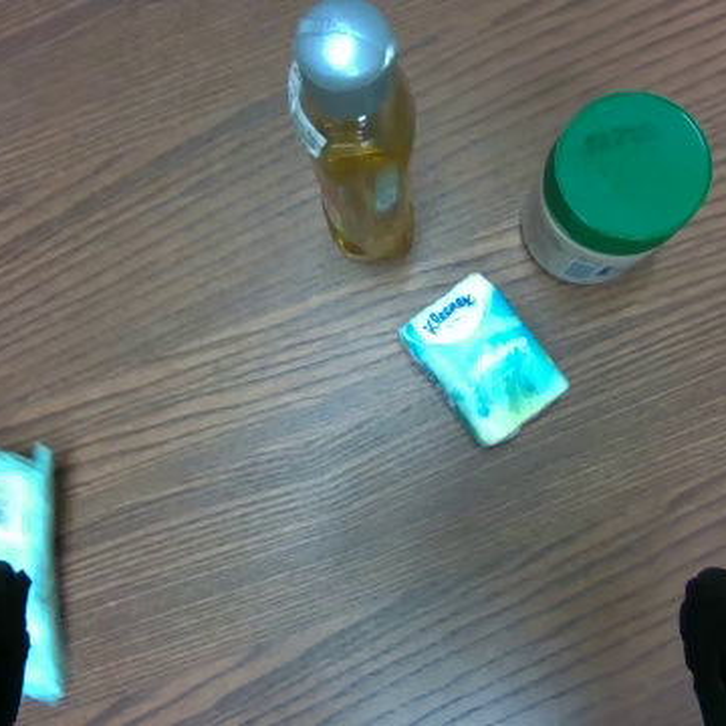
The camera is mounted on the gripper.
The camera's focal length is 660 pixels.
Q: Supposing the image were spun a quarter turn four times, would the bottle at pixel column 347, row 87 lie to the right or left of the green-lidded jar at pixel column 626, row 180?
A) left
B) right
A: A
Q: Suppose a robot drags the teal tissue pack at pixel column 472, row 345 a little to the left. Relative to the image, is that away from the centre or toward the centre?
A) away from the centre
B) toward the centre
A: B
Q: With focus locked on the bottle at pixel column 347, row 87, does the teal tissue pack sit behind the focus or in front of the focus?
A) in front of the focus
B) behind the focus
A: B
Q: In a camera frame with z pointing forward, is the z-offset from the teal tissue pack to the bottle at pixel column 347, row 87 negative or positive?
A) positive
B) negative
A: B
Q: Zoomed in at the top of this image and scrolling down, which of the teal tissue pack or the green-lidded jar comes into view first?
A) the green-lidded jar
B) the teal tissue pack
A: A
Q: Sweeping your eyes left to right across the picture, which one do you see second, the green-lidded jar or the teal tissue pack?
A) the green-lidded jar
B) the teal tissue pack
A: A
